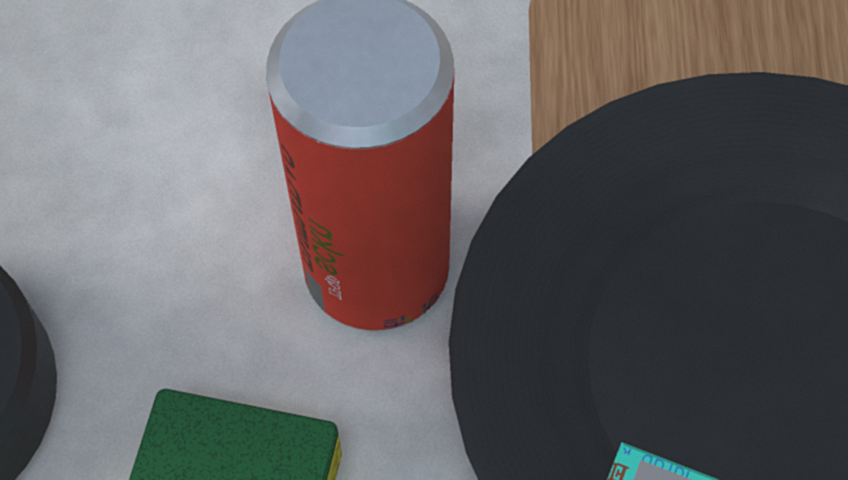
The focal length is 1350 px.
Q1. Estimate how far from the lens the can at <367, 155> is. (Unit: cm) Format: JSON
A1. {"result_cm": 37.3}

Q2. For pixel <393, 90> and pixel <460, 84>, whose distance to the camera is larger? Format: JSON
A2. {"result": "pixel <460, 84>"}

Q3. I want to know how far pixel <834, 388> is from the camera. (Unit: cm) Format: JSON
A3. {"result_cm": 47.0}

Q4. Need depth of pixel <455, 192> from the camera. (Unit: cm) Format: JSON
A4. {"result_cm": 51.2}

Q5. How far away from the viewer does pixel <157, 104> sit (cm)? Format: JSON
A5. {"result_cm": 53.0}

Q6. Are the camera and pixel <712, 379> separated by more than 60 cm? Format: JSON
A6. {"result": false}

Q7. is pixel <287, 38> further away than 80 cm from cam
Format: JSON
A7. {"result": false}

